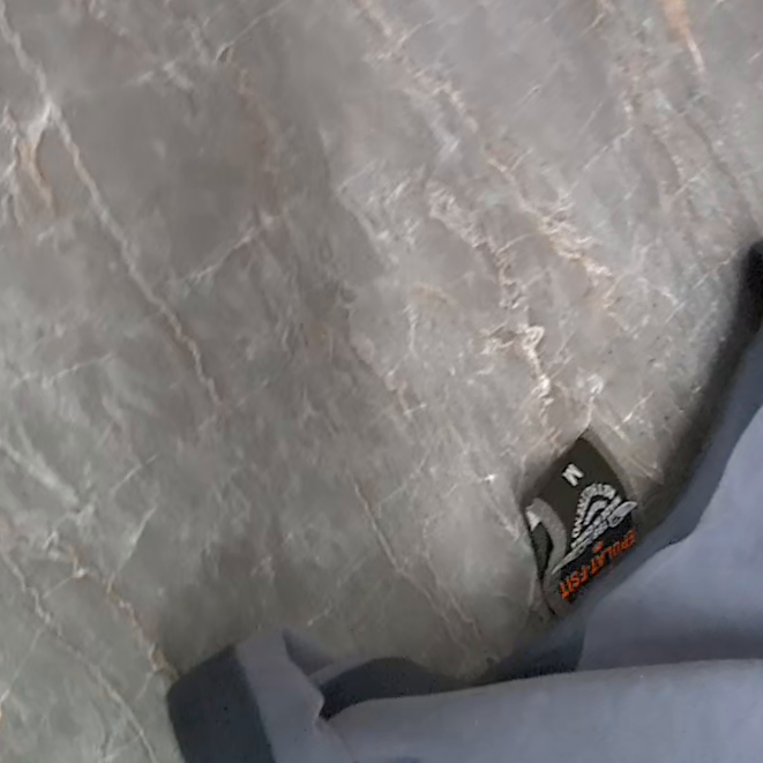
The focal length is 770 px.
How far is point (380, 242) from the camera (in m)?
0.20
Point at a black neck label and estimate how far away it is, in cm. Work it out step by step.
Pixel: (585, 523)
Endpoints: (534, 488), (610, 566)
Size in the image = √((610 - 534)² + (566 - 488)²) = 109 px
Physical size ≈ 3.1 cm
Distance = focal length · physical size / size in the image = 770 · 3.1 / 109 = 21.9 cm
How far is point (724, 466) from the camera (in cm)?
23.3
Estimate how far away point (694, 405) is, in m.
0.23
